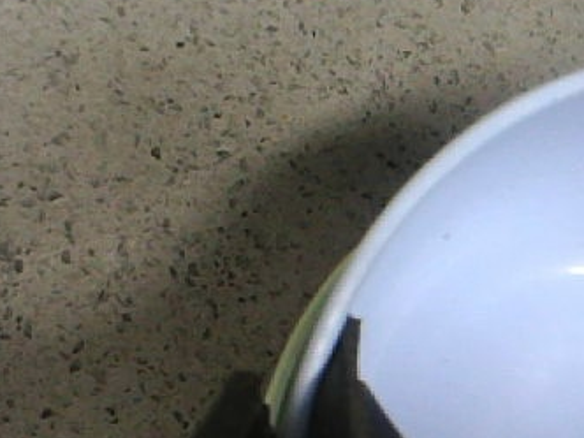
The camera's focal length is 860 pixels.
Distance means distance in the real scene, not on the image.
distance from point x=143, y=387 to point x=109, y=292 is roughly 23 mm
From the lens, point x=132, y=71 is about 216 mm away.
distance from point x=132, y=71 to point x=51, y=50 is roughly 19 mm
Point x=496, y=431 lies at roughly 167 mm from the camera.
Along the camera's viewing axis, point x=99, y=410 is 194 mm out.
Between point x=335, y=187 and point x=99, y=410, the distance is 79 mm.
In camera coordinates, point x=143, y=387 has a depth of 197 mm.
